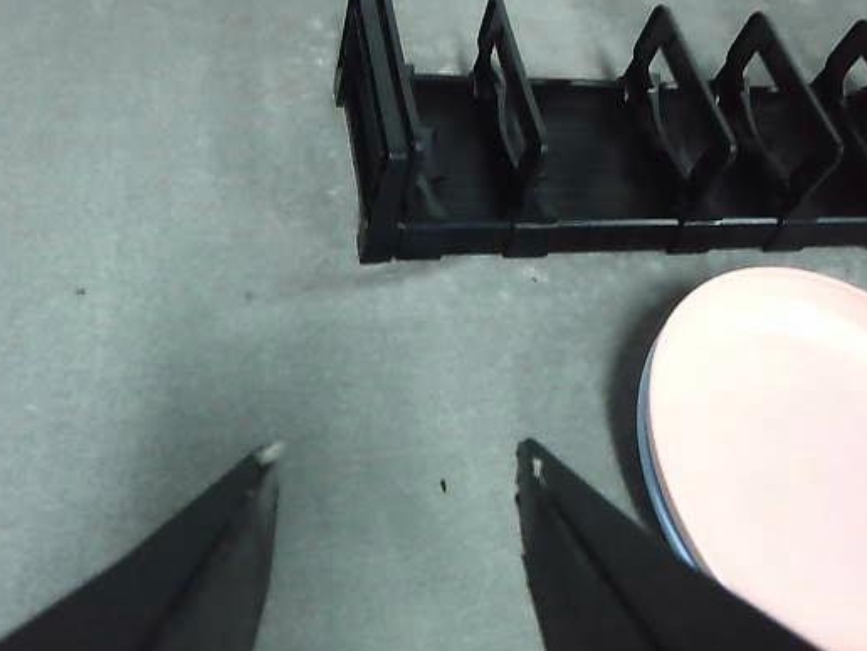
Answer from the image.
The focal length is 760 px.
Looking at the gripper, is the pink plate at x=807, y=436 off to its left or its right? right
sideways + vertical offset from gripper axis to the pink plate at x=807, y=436 19.2 centimeters right, 12.4 centimeters down
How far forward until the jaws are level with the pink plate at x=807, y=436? 21.0 centimeters
